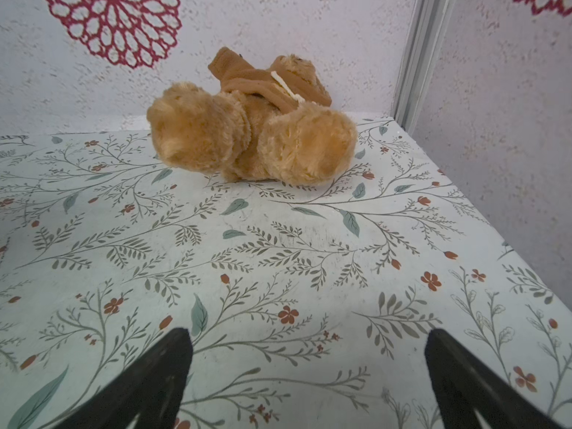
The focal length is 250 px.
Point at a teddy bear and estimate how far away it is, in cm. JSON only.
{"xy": [253, 133], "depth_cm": 26.8}
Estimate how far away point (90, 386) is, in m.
0.160
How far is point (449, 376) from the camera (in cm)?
8.1
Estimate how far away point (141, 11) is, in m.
0.370
